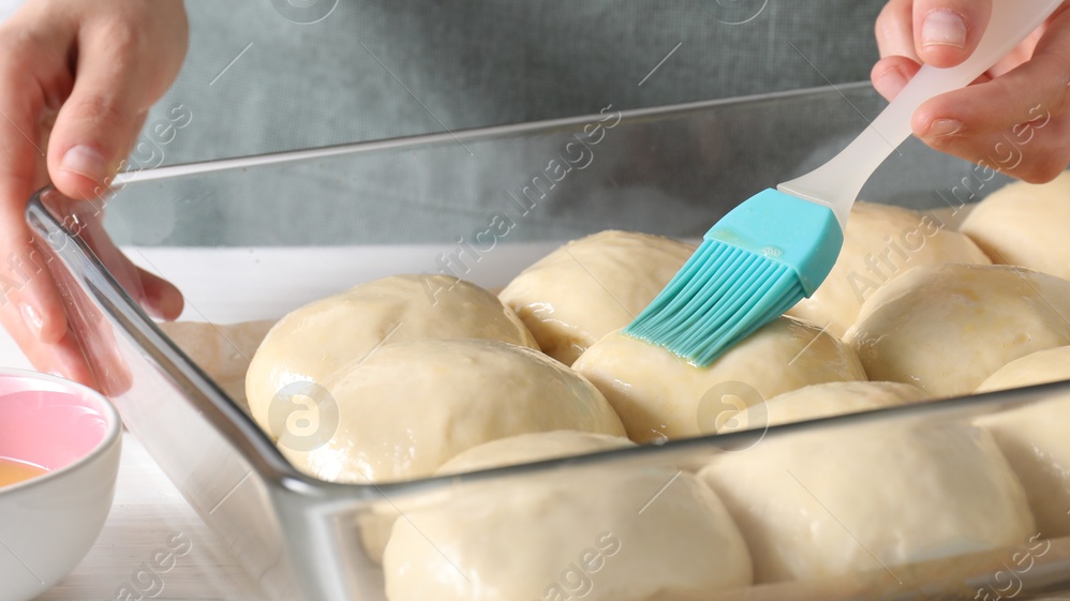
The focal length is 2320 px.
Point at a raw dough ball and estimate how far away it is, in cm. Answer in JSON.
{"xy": [558, 535], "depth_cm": 52.2}
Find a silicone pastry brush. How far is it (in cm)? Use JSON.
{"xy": [825, 197], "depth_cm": 66.5}
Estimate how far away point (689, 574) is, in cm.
53.4
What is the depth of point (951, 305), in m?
0.663
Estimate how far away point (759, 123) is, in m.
0.794
